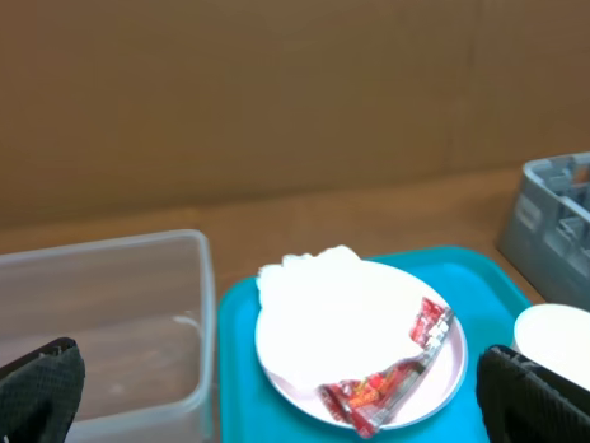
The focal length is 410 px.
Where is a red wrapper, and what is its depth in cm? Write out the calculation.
Location: (361, 400)
Opposite edges: (336, 420), (451, 321)
Span in the image = √((451 − 336)² + (420 − 321)²) = 152 px
Physical span ≈ 13.1 cm
Distance = focal length × physical span ÷ span in the image = 410 × 13.1 ÷ 152 = 35.3 cm
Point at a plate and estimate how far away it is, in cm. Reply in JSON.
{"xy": [431, 393], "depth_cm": 34.2}
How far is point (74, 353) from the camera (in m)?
0.092
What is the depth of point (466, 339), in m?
0.388
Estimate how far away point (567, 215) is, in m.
0.386
